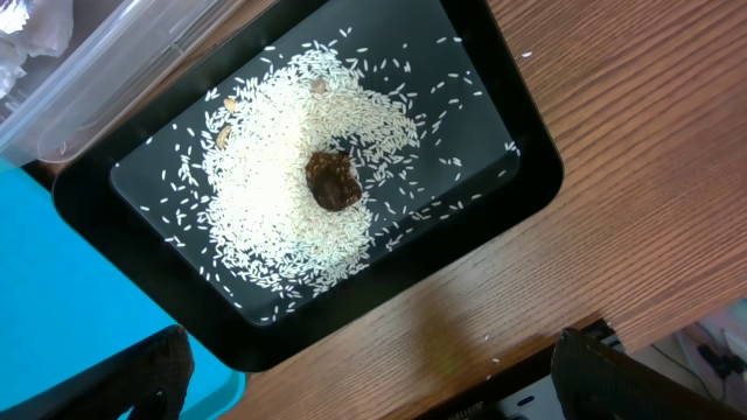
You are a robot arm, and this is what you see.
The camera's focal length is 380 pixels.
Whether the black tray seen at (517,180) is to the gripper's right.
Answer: yes
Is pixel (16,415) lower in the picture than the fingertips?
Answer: Yes.
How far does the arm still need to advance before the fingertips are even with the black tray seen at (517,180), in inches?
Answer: Around 7.5 inches to go.
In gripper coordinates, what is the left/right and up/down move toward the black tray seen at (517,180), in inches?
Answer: Move the gripper 4.2 inches right and 1.0 inches down.
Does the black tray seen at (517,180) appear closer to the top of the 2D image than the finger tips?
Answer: Yes.
